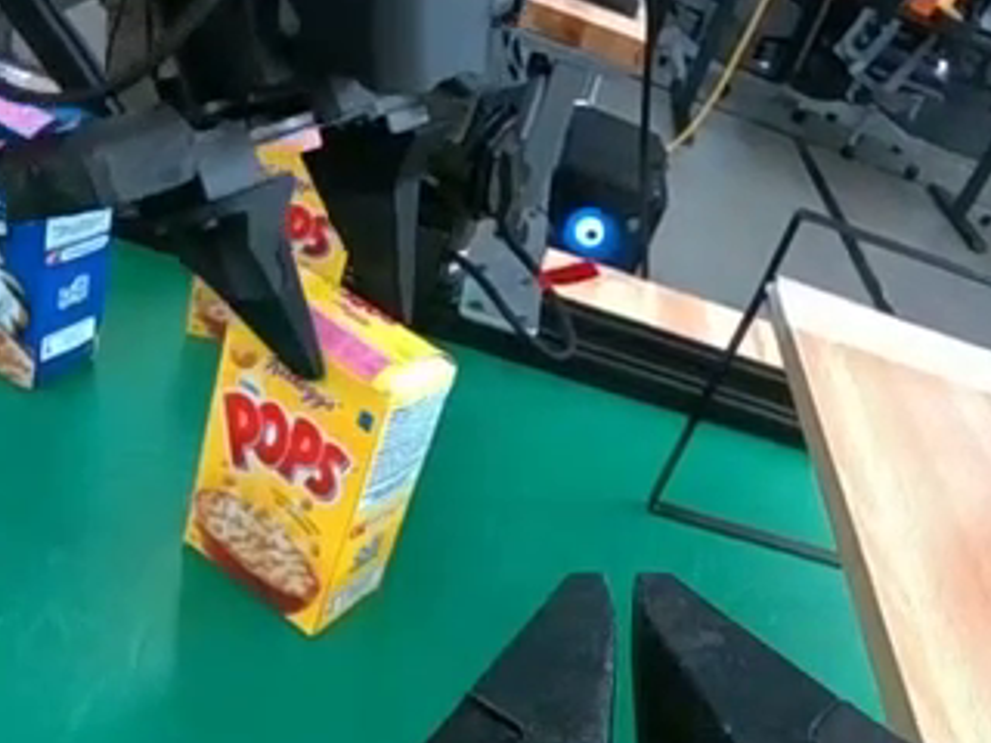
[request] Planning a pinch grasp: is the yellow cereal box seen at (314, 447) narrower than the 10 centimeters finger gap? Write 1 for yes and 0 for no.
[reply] 1
